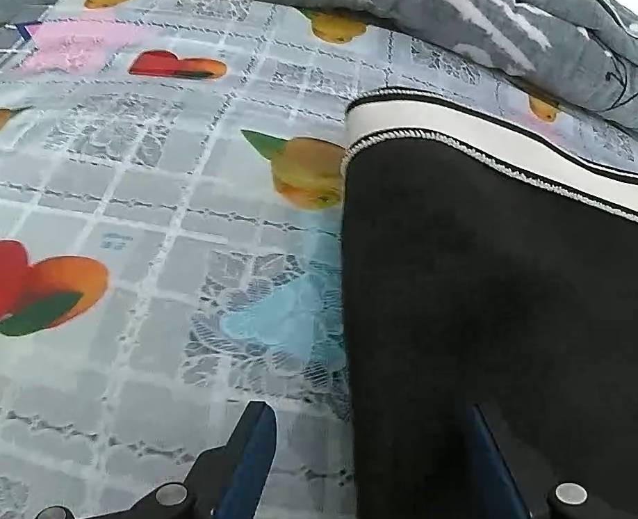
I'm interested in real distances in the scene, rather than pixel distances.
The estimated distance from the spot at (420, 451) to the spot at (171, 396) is 86 mm.
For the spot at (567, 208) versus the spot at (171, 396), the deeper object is the spot at (567, 208).
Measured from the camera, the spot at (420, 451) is 112 mm away.
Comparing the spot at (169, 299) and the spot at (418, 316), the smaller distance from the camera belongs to the spot at (418, 316).
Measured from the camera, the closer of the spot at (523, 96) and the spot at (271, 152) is the spot at (271, 152).
